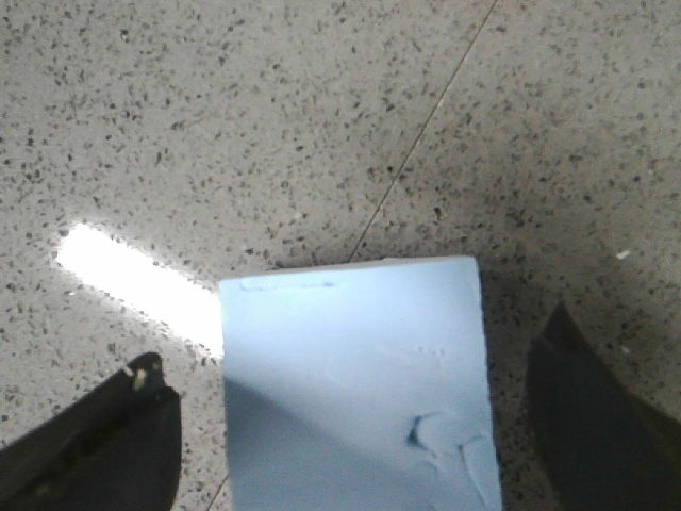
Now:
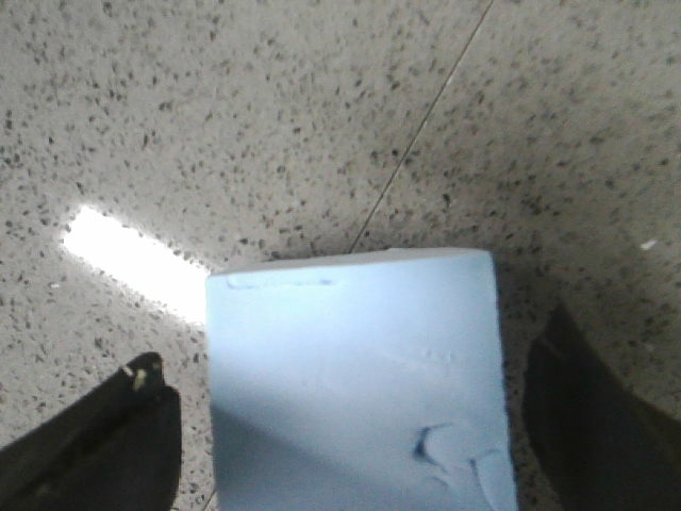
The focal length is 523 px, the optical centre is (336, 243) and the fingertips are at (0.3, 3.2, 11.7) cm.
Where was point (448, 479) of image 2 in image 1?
[438, 463]
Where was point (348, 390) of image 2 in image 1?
[349, 381]
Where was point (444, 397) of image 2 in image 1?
[434, 388]
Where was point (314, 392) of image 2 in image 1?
[318, 383]
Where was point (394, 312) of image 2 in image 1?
[390, 312]
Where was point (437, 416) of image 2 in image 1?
[428, 406]
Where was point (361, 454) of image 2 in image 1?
[359, 439]
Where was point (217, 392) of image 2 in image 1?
[228, 385]
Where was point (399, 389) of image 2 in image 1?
[394, 381]
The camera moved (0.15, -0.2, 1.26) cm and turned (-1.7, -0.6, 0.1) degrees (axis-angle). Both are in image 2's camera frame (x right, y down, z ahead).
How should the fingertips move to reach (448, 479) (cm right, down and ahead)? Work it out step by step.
Match in image 1: (438, 463)
Lens distortion: small
Without the rotation = (438, 463) rotated by (1.7, 0.6, -0.1) degrees = (443, 445)
Shift in y = 445 - 479 = -34 px
Pixels from centre = 445 - 243 = 202 px
Depth = (focal length * move down - pixels from centre * move ahead) / shift = (523 * (-0.2) - 202 * 1.26) / (-34) = (-104.6 - 254.52) / (-34) = -359.12 / (-34) = 10.6 cm
Right of the camera = (x - centre x) * depth / focal length = (448 - 336) * 10.6 / 523 = 2.3 cm
Down from the camera = (y - centre y) * depth / focal length = (479 - 243) * 10.6 / 523 = 4.8 cm
From the fingertips = (right, down, depth) - fingertips = (2.3, 4.8, 10.6) - (0.3, 3.2, 11.7) = (2.0, 1.6, -1.1) cm
Would closing now pinch that exact spot? maybe
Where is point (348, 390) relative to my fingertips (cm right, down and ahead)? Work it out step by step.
Match in image 1: (349, 381)
Lens distortion: small
Without the rotation = (349, 381) rotated by (1.7, 0.6, -0.1) degrees = (355, 365)
Shift in y = 365 - 390 = -25 px
Pixels from centre = 365 - 243 = 122 px
Depth = (focal length * move down - pixels from centre * move ahead) / shift = (523 * (-0.2) - 122 * 1.26) / (-25) = (-104.6 - 153.72) / (-25) = -258.32 / (-25) = 10.3 cm
Right of the camera = (x - centre x) * depth / focal length = (348 - 336) * 10.3 / 523 = 0.2 cm
Down from the camera = (y - centre y) * depth / focal length = (390 - 243) * 10.3 / 523 = 2.9 cm
From the fingertips = (right, down, depth) - fingertips = (0.2, 2.9, 10.3) - (0.3, 3.2, 11.7) = (-0.1, -0.3, -1.4) cm
Would closing now pinch that exact spot? yes
